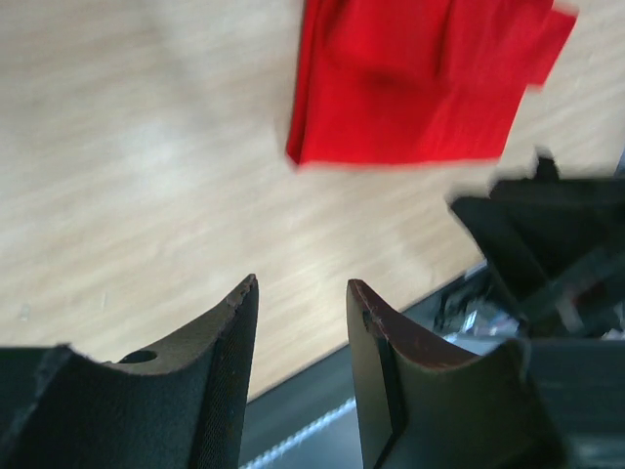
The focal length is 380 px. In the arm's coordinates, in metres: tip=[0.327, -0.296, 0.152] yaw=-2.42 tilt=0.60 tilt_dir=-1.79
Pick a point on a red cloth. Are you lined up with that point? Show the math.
Red cloth: at (408, 82)
Where the gripper would land if lowered straight down: (203, 169)
Gap right in the picture ≈ 0.155 m
Gap up in the picture ≈ 0.046 m
Picture right, in the arm's axes = (cos(yaw), sin(yaw)) = (cos(-2.42), sin(-2.42)) = (-0.751, -0.661)
Picture up, in the arm's axes = (-sin(yaw), cos(yaw)) = (0.661, -0.751)
Move = gap right × picture right + gap up × picture up = 0.155 × (-0.751, -0.661) + 0.046 × (0.661, -0.751) = (-0.086, -0.137) m
Target = tip + move = (0.327, -0.296) + (-0.086, -0.137) = (0.241, -0.433) m
Distance to move = √((-0.086)² + (-0.137)²) = 0.162 m
Lined up (within 0.02 m)? 0.162 ≥ 0.02, so no
